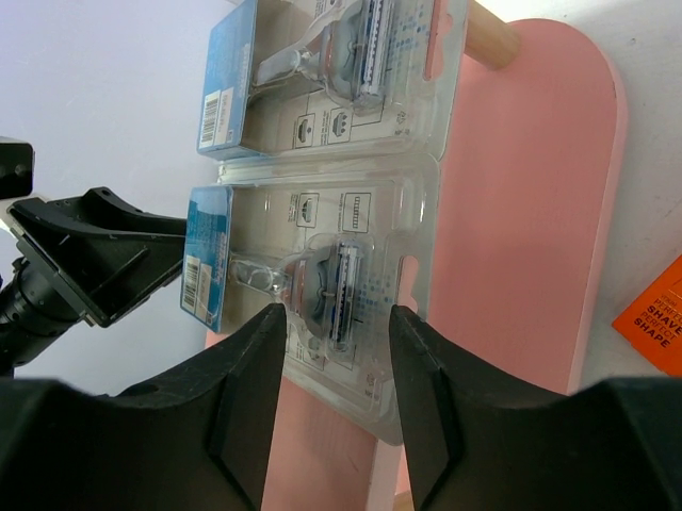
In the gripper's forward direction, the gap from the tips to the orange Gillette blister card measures 3.6 cm.
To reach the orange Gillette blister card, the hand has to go right.
